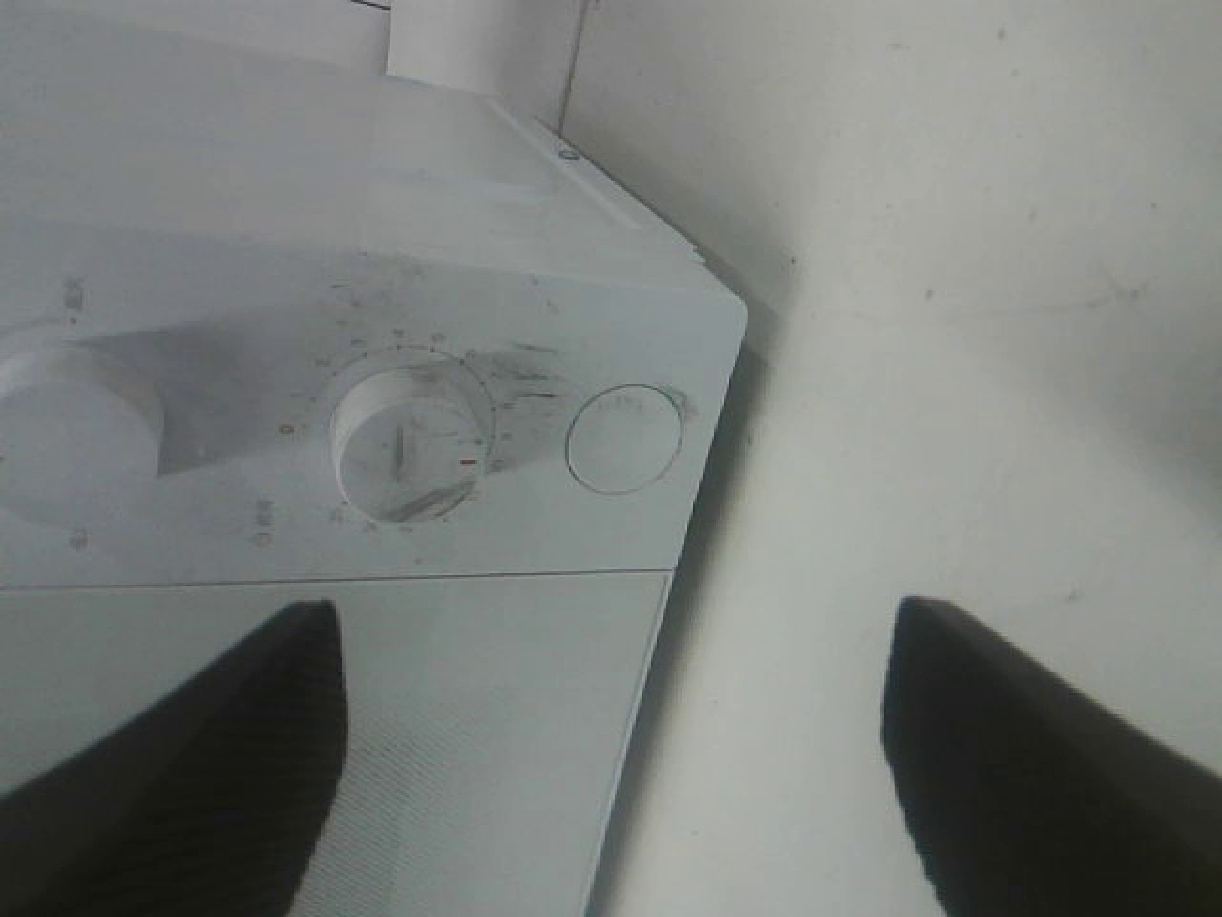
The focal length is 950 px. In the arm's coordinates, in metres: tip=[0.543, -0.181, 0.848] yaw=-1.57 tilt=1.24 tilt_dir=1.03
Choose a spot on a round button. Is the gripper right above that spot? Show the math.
Round button: pixel (625, 440)
Spot straight below the gripper: (1189, 645)
Offset right in the picture ≈ -0.133 m
Offset up in the picture ≈ 0.047 m
Picture right, in the arm's axes = (cos(yaw), sin(yaw)) = (cos(-1.57), sin(-1.57)) = (0.001, -1.000)
Picture up, in the arm's axes = (-sin(yaw), cos(yaw)) = (1.000, 0.001)
Move = offset right × picture right + offset up × picture up = -0.133 × (0.001, -1.000) + 0.047 × (1.000, 0.001) = (0.047, 0.133) m
New position = tip + move = (0.543, -0.181) + (0.047, 0.133) = (0.590, -0.048) m
Distance to move = √(0.047² + 0.133²) = 0.141 m
Lined up (within 0.02 m)? 0.141 ≥ 0.02, so no
